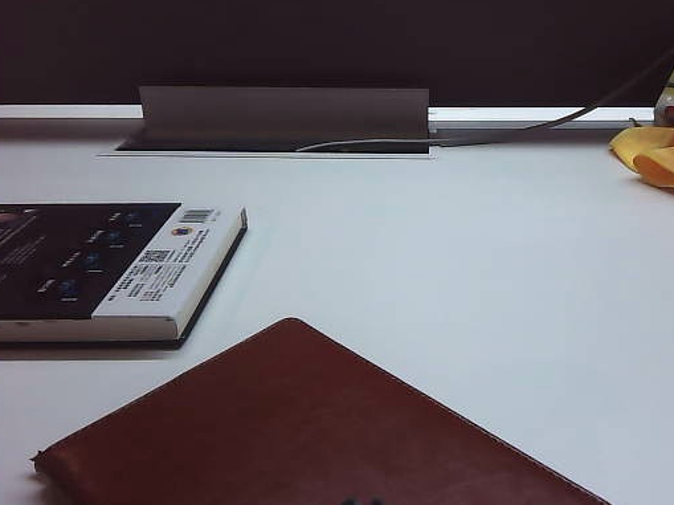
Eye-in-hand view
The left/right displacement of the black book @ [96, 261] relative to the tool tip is 0.23 m left.
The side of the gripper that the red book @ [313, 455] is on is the left.
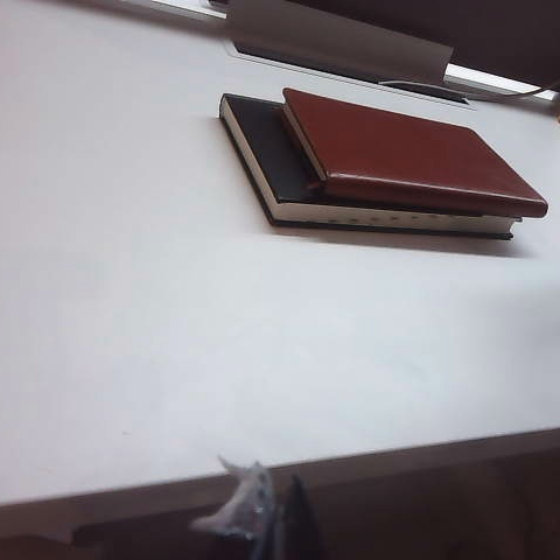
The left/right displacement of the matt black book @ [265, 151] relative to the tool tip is 0.04 m left.
